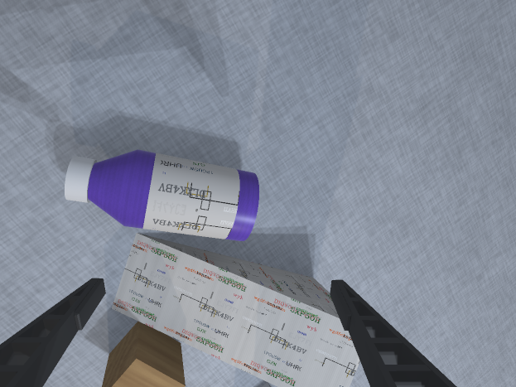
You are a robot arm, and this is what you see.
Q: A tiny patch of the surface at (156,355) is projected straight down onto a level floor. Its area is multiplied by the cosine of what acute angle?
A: 90 degrees
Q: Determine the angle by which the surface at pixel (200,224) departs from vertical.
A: 61 degrees
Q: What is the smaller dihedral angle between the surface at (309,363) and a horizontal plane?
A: 28 degrees
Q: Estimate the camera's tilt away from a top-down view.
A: 20 degrees
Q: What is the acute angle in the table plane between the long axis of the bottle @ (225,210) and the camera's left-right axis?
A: 13 degrees
